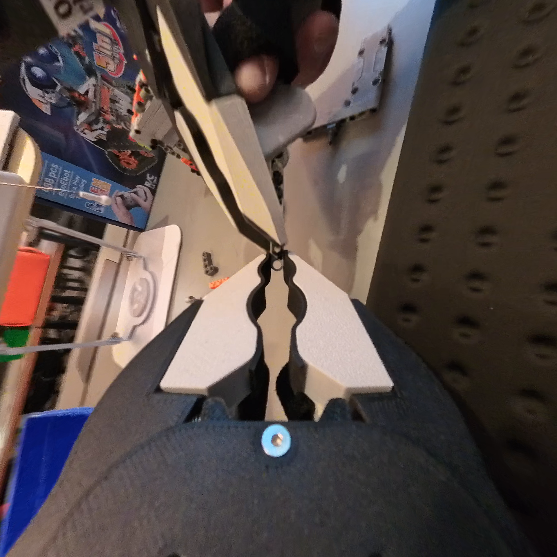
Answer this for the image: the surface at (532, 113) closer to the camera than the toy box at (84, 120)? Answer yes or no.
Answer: Yes
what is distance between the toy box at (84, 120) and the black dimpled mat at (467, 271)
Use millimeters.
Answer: 482
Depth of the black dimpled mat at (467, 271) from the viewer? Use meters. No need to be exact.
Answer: 0.11
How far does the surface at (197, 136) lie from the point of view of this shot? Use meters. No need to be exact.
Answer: 0.14
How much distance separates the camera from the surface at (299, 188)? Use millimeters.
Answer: 212
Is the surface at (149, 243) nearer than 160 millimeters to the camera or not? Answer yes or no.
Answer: No
